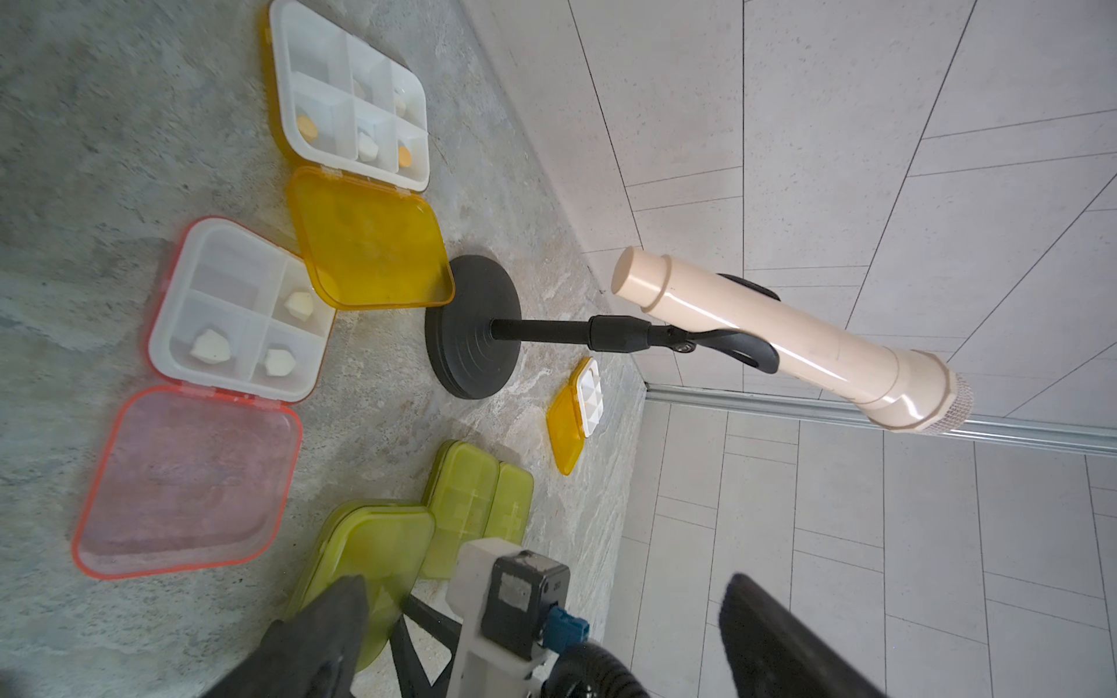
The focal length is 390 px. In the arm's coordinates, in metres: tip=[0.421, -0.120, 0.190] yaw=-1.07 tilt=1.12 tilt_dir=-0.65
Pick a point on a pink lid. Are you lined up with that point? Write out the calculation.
Pink lid: pixel (192, 483)
Where the gripper would land if lowered vertically: (208, 471)
Gap right in the image ~ -0.006 m
Gap up in the image ~ -0.003 m
Image right, in the arm's axes = (cos(yaw), sin(yaw)) = (cos(-1.07), sin(-1.07)) = (0.480, -0.877)
Image up, in the arm's axes = (-sin(yaw), cos(yaw)) = (0.877, 0.480)
Move = gap right * image right + gap up * image up = -0.006 * (0.480, -0.877) + (-0.003) * (0.877, 0.480) = (-0.006, 0.004) m
Target = tip + move = (0.421, -0.120) + (-0.006, 0.004) = (0.415, -0.116) m
Length of the move = sqrt((-0.006)**2 + 0.004**2) = 0.007 m
Lined up (within 0.02 m)? 0.007 < 0.02, so yes
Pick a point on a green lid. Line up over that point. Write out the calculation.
Green lid: pixel (374, 539)
Where the gripper would land if lowered vertically: (208, 471)
Gap right in the image ~ 0.069 m
Gap up in the image ~ -0.057 m
Image right, in the arm's axes = (cos(yaw), sin(yaw)) = (cos(-1.07), sin(-1.07)) = (0.480, -0.877)
Image up, in the arm's axes = (-sin(yaw), cos(yaw)) = (0.877, 0.480)
Move = gap right * image right + gap up * image up = 0.069 * (0.480, -0.877) + (-0.057) * (0.877, 0.480) = (-0.017, -0.088) m
Target = tip + move = (0.421, -0.120) + (-0.017, -0.088) = (0.404, -0.208) m
Length of the move = sqrt((-0.017)**2 + (-0.088)**2) = 0.090 m
Lined up before moving (within 0.02 m)? 0.090 >= 0.02, so no
